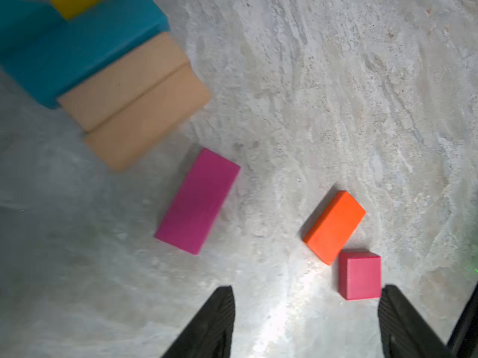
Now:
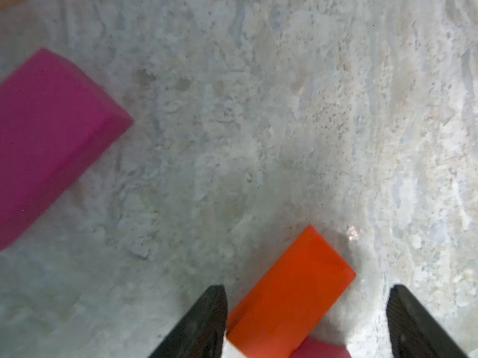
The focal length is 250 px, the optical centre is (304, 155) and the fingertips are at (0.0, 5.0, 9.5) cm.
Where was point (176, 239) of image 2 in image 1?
[274, 221]
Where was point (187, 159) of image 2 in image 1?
[268, 180]
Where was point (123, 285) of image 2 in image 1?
[256, 253]
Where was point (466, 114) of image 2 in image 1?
[392, 113]
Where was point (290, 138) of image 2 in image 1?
[312, 154]
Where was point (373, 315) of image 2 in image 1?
[379, 232]
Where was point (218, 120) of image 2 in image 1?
[277, 156]
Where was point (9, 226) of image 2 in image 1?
[199, 240]
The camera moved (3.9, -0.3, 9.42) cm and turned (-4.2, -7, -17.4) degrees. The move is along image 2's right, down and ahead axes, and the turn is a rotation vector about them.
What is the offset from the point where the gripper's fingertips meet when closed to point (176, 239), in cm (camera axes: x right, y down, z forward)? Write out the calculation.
In image 1: (274, 221)
Lens distortion: small
Corrected for the turn = (274, 221) rotated by (4.2, 7, 17.4) degrees = (289, 194)
Parallax in x = 289 - 176 = 113 px
Pixels from centre = 289 - 304 = -15 px
Depth = (focal length * move right - pixels from centre * move ahead) / parallax = (250 * 3.9 - (-15) * 9.42) / 113 = (975 - (-141.3)) / 113 = 1116.3 / 113 = 9.9 cm
Right of the camera ~ -5.1 cm
Down from the camera ~ 3.1 cm
Offset = (right, down, depth) - fingertips = (-5.1, 3.1, 9.9) - (0.0, 5.0, 9.5) = (-5.1, -1.9, 0.4) cm
Between the fingers? no
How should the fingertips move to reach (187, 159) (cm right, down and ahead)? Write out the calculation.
In image 1: (268, 180)
Lens distortion: small
Corrected for the turn = (268, 180) rotated by (4.2, 7, 17.4) degrees = (295, 155)
Parallax in x = 295 - 187 = 108 px
Pixels from centre = 295 - 304 = -9 px
Depth = (focal length * move right - pixels from centre * move ahead) / parallax = (250 * 3.9 - (-9) * 9.42) / 108 = (975 - (-84.78)) / 108 = 1059.78 / 108 = 9.8 cm
Right of the camera = (x - centre x) * depth / focal length = (187 - 304) * 9.8 / 250 = -4.6 cm
Down from the camera = (y - centre y) * depth / focal length = (159 - 155) * 9.8 / 250 = 0.2 cm
Offset = (right, down, depth) - fingertips = (-4.6, 0.2, 9.8) - (0.0, 5.0, 9.5) = (-4.6, -4.8, 0.3) cm
Between the fingers? no
